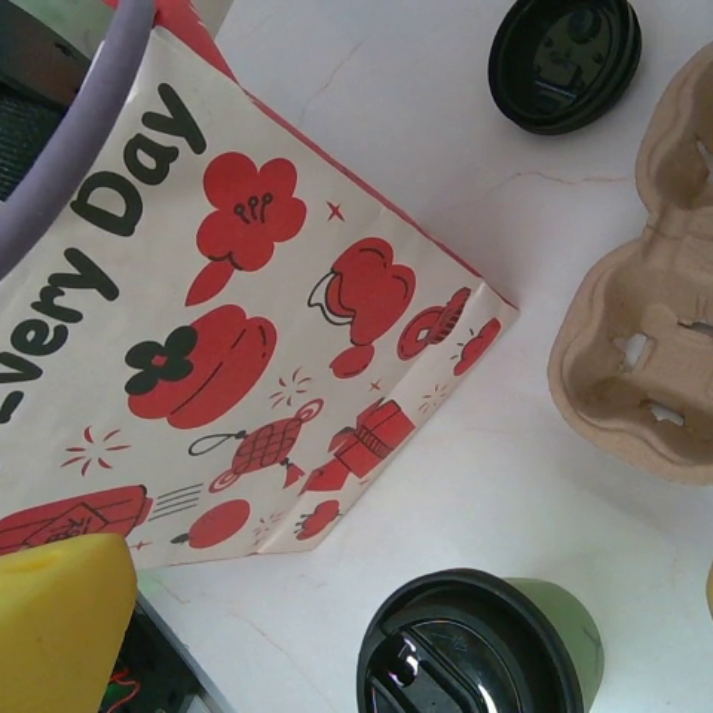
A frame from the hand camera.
1. Would packing the black lid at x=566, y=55 away shrink the tally of items right of the gripper in the camera's view?
Options: yes | no
yes
2. If a tracker's offset is estimated x minus true x (rightward positive), and it put the estimate on the black lid when the truth was the brown cup carrier, is the offset positive or negative?
Options: negative | positive
negative
3. To tow the brown cup carrier further from the centre of the photo, which side of it should the rope be tied to, right or left?
Options: right | left
right
4. If you crop this photo a little at a time from the top edge, which of the black lid or the brown cup carrier gets cut off first?
Options: the brown cup carrier | the black lid
the black lid
